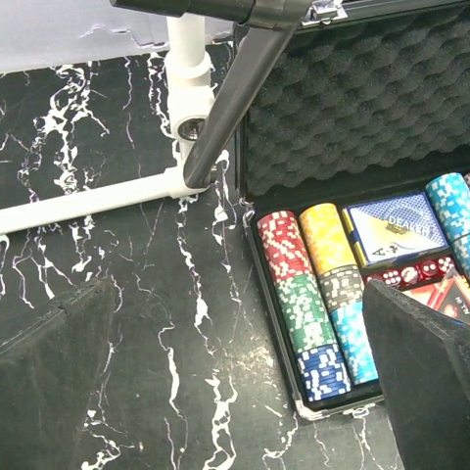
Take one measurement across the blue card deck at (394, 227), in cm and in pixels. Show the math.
True size ≈ 6.5 cm
Opposite edges: (386, 199), (403, 259)
Size in the image = sqrt((403 - 386)^2 + (259 - 199)^2) = 62 px
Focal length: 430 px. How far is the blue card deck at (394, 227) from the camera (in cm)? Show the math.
Depth = focal length * true size / size in the image = 430 * 6.5 / 62 = 45.1 cm
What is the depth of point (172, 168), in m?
0.45
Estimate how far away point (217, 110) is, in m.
0.28
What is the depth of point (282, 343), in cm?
38.2
